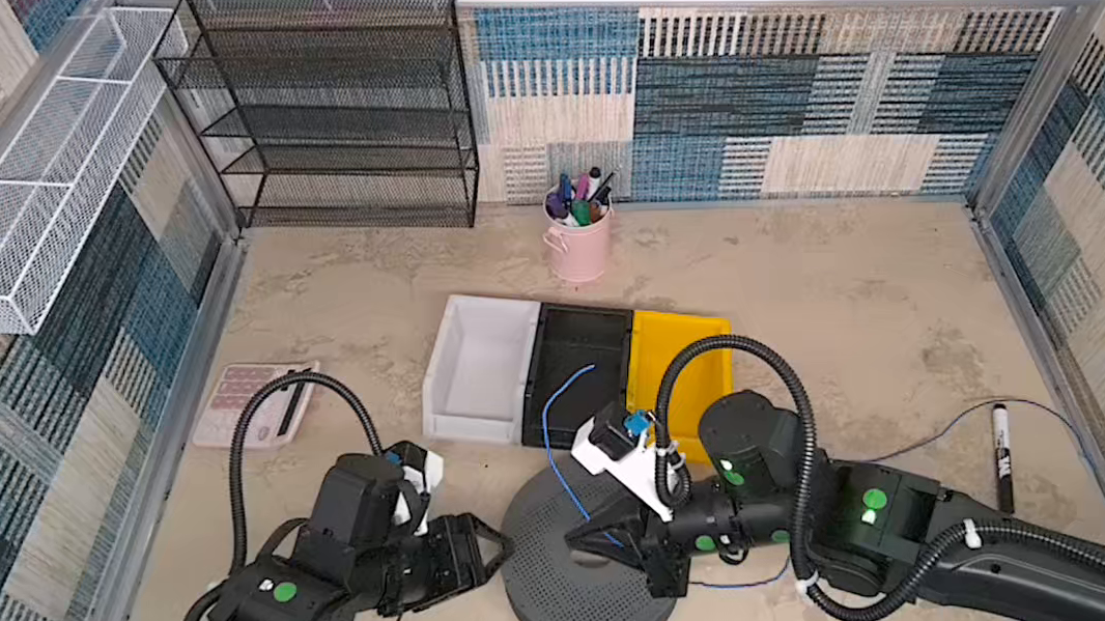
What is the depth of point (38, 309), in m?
0.68
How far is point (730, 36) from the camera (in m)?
1.07
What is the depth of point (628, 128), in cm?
117.6
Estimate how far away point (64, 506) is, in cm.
84.7
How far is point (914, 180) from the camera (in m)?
1.27
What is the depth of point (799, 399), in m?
0.54
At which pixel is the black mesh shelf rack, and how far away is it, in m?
(319, 109), 1.128 m
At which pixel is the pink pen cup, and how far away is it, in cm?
(583, 254), 110.4 cm
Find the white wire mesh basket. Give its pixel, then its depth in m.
(1, 269), 0.712 m
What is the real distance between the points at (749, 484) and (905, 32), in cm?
77.7
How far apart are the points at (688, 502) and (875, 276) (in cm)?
68.1
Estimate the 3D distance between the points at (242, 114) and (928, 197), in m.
1.06
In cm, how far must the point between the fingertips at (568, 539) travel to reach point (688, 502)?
12.2
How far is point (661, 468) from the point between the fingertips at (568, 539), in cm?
12.9
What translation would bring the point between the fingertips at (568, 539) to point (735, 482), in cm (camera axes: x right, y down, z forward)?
11.9, -7.7, -11.2
